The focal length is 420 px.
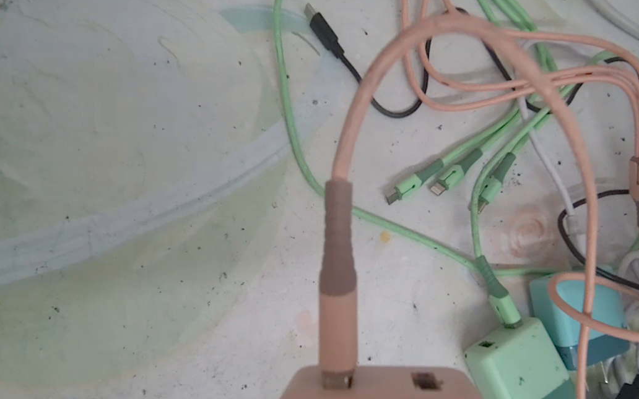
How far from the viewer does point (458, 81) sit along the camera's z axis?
24.8 cm

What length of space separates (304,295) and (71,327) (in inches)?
4.14

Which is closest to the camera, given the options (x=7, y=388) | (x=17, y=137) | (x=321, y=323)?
(x=321, y=323)

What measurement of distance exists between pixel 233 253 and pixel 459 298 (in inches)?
4.81

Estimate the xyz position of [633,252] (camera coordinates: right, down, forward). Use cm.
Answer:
(19.4, 3.0, 23.0)

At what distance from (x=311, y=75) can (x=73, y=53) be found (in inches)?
4.55

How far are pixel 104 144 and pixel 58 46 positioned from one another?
51 mm

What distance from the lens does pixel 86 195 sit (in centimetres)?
21.8

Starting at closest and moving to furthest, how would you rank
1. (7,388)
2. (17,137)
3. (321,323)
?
(321,323)
(7,388)
(17,137)

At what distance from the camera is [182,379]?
0.664ft

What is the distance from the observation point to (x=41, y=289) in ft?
0.681

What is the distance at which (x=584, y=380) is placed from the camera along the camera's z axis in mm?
182

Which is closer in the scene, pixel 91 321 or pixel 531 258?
pixel 91 321

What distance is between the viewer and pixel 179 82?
0.767 ft

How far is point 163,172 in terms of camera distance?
0.223 m

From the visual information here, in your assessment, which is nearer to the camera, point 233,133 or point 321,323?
point 321,323

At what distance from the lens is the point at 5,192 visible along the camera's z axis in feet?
0.709

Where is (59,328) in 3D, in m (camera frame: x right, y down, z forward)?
(-0.116, 0.056, 0.204)

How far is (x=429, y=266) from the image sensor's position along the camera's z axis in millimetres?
222

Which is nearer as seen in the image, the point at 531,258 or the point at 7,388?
the point at 7,388

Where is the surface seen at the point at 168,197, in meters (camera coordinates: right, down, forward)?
(-0.072, 0.000, 0.221)
